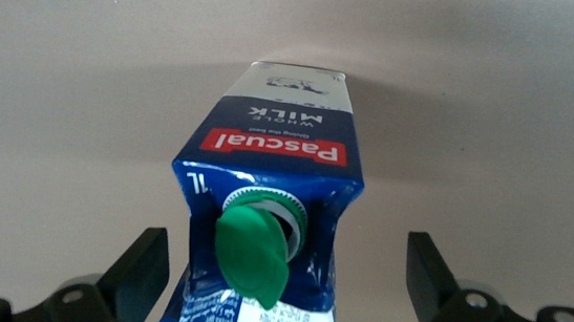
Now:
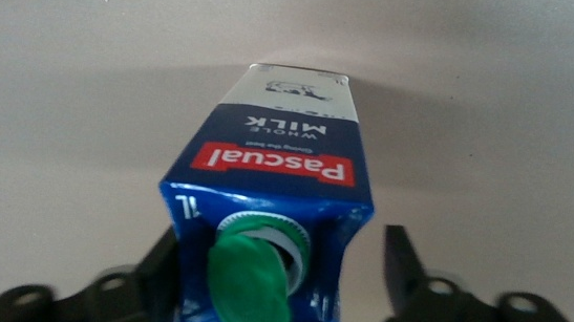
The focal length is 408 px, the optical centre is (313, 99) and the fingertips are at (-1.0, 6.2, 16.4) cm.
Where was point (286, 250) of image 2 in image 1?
[285, 220]
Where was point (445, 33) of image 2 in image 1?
[437, 32]
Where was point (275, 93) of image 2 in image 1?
[275, 87]
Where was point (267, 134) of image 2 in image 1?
[268, 122]
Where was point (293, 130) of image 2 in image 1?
[292, 119]
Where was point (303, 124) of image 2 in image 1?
[301, 114]
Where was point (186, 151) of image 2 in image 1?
[195, 135]
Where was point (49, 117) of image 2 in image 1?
[60, 113]
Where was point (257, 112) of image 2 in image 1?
[259, 103]
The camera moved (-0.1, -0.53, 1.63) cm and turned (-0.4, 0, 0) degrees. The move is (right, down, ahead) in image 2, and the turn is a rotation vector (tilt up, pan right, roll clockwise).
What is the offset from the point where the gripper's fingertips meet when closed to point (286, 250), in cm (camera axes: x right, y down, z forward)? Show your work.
Same point in image 1: (285, 220)
Lens distortion: small
With the camera's turn undone = (285, 220) rotated by (0.4, 0, 0) degrees = (285, 217)
Disparity in y = 217 - 250 = -33 px
Pixels from centre = 217 - 99 = 118 px
Depth = (focal length × move down - pixels from centre × move ahead) / disparity = (408 × (-0.53) - 118 × 1.63) / (-33) = (-216.24 - 192.34) / (-33) = -408.58 / (-33) = 12.4 cm
Right of the camera = (x - centre x) × depth / focal length = (286 - 313) × 12.4 / 408 = -0.8 cm
Down from the camera = (y - centre y) × depth / focal length = (250 - 99) × 12.4 / 408 = 4.6 cm
Offset = (right, down, depth) - fingertips = (-0.8, 4.6, 12.4) - (-1.0, 6.2, 16.4) = (0.2, -1.6, -4.0) cm
Between the fingers? no
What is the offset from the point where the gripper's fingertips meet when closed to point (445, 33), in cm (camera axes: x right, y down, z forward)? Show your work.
Same point in image 1: (437, 32)
Lens distortion: small
With the camera's turn undone = (437, 32) rotated by (0.4, 0, 0) degrees = (437, 29)
Disparity in x = 437 - 445 = -8 px, too small to triangulate
Estimated depth ≈ 30.1 cm
Right of the camera = (x - centre x) × depth / focal length = (445 - 313) × 30.1 / 408 = 9.7 cm
Down from the camera = (y - centre y) × depth / focal length = (33 - 99) × 30.1 / 408 = -4.9 cm
Offset = (right, down, depth) - fingertips = (9.7, -4.9, 30.1) - (-1.0, 6.2, 16.4) = (10.7, -11.1, 13.7) cm
Between the fingers? no
